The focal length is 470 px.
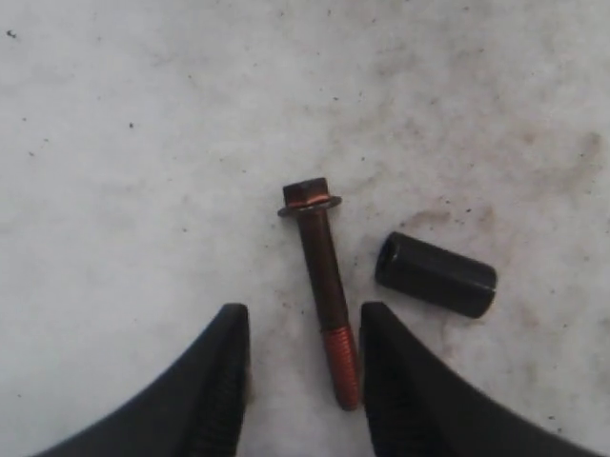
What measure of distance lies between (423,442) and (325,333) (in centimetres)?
8.1

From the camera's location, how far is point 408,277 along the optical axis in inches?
5.69

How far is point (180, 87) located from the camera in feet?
0.501

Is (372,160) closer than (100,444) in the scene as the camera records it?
No

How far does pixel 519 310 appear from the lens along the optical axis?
0.526ft

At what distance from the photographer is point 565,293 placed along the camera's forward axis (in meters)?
0.161

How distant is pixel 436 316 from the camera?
159mm

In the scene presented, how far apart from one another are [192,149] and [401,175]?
7.0 cm

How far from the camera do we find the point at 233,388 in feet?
0.314

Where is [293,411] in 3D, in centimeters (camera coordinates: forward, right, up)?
(15.5, -0.4, -6.8)

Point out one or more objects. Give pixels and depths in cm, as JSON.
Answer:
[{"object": "black sleeve", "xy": [437, 274], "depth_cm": 14.5}, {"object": "bare bolt", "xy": [324, 276], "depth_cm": 14.6}]

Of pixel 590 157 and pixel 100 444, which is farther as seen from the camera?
pixel 590 157

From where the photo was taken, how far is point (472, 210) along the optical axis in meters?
0.159

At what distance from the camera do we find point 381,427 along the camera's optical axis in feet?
0.320

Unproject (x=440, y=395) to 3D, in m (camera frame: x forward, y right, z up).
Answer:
(0.076, 0.022, -0.031)

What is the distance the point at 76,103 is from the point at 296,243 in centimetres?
8.4

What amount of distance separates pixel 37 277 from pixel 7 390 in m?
0.037
